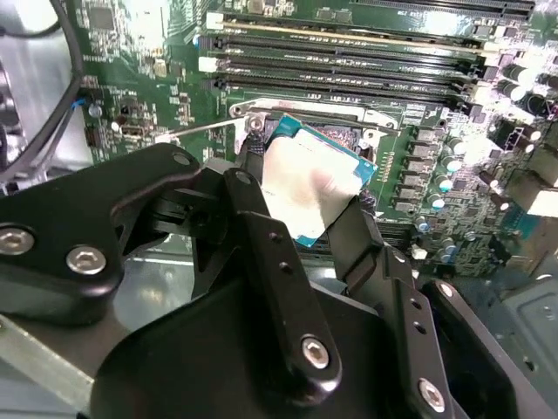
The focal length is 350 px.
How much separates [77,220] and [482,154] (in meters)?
0.233

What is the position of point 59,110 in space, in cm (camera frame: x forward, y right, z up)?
(17.9, -11.4, 5.1)

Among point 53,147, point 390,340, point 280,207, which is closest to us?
point 390,340

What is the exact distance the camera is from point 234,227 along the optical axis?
0.302ft

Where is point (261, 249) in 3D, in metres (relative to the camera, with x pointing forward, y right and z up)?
(0.079, -0.004, -0.009)

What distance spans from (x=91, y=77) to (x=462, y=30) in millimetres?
210

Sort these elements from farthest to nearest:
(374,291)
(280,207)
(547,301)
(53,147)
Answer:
1. (547,301)
2. (53,147)
3. (280,207)
4. (374,291)

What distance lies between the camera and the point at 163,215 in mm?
101

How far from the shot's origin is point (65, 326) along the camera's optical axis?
0.059m

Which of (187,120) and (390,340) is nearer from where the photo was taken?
(390,340)

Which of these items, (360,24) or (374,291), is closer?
(374,291)

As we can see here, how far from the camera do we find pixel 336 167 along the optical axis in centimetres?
14.1

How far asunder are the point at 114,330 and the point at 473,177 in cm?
23.7

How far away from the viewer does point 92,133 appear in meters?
0.215

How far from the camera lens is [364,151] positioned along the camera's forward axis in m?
0.222

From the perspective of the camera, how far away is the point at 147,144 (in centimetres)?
22.4

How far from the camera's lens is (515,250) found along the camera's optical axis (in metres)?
0.241

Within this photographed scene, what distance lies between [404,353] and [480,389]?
3.1 centimetres

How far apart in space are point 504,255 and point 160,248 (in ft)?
0.832

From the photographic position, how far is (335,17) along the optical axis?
0.181m

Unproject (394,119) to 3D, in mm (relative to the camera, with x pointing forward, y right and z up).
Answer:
(210, 71, 54)

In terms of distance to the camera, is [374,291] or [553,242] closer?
[374,291]
